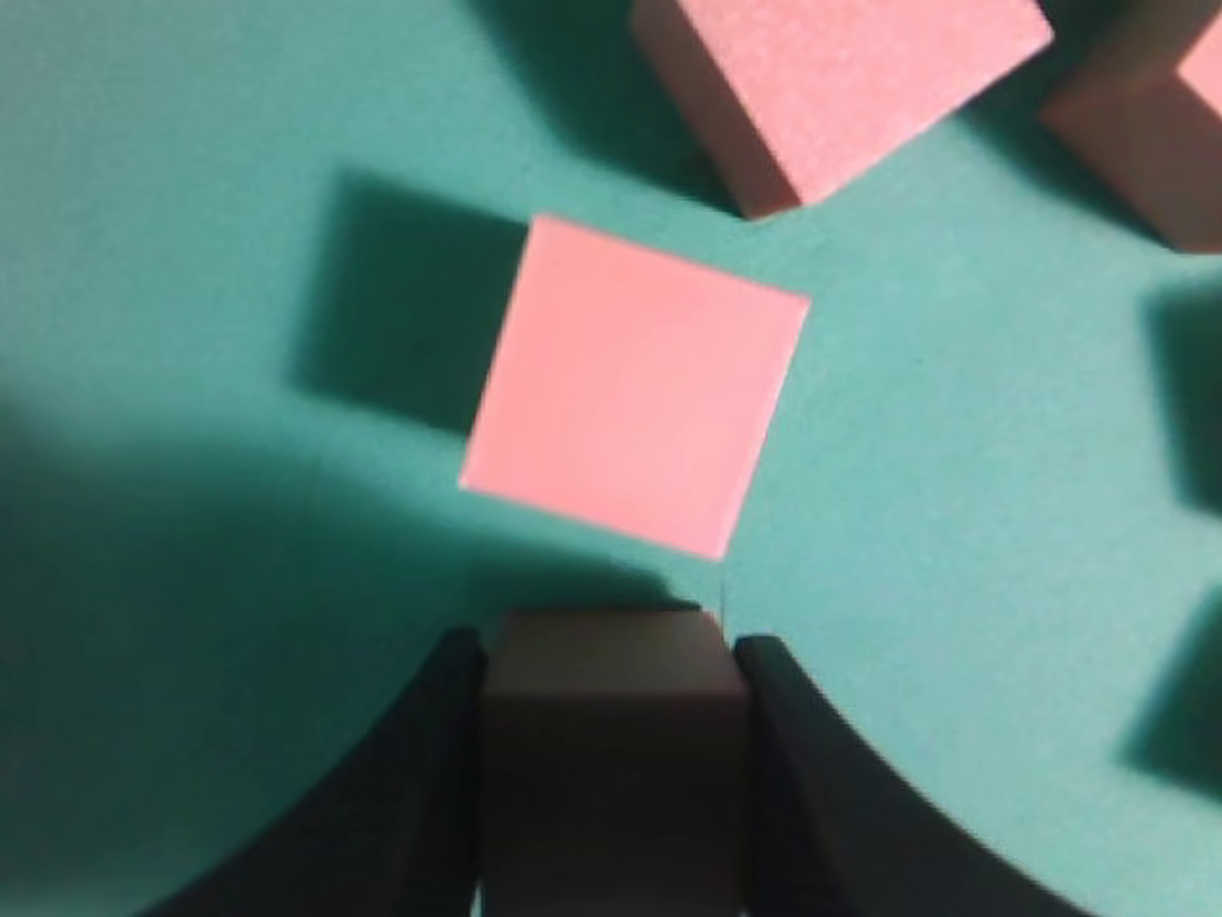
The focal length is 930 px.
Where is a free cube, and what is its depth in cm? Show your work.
Position in the image: (634, 388)
Opposite edges: (498, 349), (767, 428)
Size in pixels = √((767 - 498)² + (428 - 349)²) = 280 px
Actual size ≈ 3.0 cm
Depth = focal length · actual size / size in pixels = 930 · 3.0 / 280 = 10.0 cm
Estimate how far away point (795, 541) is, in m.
0.134
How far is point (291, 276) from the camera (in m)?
0.124
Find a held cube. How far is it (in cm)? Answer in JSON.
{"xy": [611, 736], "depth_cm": 9.5}
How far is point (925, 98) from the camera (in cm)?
9.8
